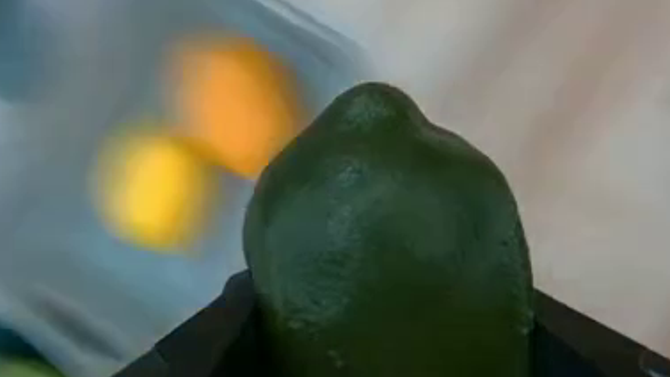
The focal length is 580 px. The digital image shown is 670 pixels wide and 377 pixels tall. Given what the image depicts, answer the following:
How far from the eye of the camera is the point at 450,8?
12.38 inches

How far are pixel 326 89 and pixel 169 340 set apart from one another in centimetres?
25.9

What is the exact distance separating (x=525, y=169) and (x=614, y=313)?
8.6cm

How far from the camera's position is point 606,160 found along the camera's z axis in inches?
11.60

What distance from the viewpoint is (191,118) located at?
288 millimetres

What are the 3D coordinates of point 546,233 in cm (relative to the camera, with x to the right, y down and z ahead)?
(11.0, 2.4, 29.9)

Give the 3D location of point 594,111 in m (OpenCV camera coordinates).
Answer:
(0.133, -0.040, 0.297)

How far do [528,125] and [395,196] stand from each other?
0.794 ft

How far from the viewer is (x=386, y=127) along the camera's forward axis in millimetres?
88

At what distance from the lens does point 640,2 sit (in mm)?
294

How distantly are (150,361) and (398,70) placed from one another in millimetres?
269

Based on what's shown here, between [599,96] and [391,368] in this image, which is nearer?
[391,368]

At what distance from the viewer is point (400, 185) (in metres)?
0.083

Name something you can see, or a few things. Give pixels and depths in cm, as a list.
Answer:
- orange fruit (237, 98): 27.9 cm
- yellow lemon (151, 187): 29.7 cm
- dark green lime-shaped fruit (390, 324): 8.2 cm

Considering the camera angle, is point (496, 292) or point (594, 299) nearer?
point (496, 292)

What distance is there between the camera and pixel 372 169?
84mm

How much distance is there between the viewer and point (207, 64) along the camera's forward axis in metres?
0.283

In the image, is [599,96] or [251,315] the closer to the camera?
[251,315]
